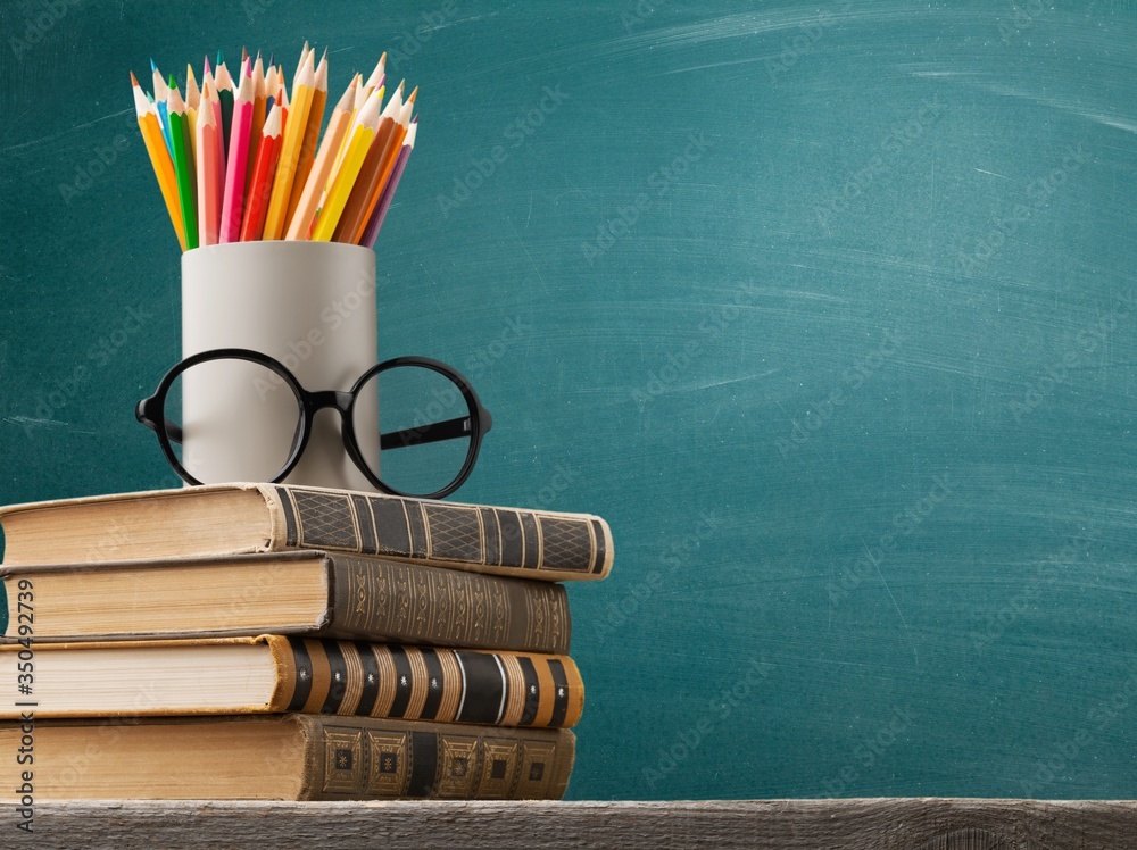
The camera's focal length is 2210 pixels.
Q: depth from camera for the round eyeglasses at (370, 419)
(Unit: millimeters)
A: 902
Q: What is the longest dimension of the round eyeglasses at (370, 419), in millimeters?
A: 142
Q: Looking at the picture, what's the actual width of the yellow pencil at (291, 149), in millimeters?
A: 7
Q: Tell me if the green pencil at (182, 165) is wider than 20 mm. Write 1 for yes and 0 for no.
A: 0
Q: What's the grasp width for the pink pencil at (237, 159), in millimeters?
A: 8
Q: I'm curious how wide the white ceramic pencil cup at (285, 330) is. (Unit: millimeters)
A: 78
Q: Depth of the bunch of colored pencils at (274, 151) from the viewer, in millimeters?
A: 916
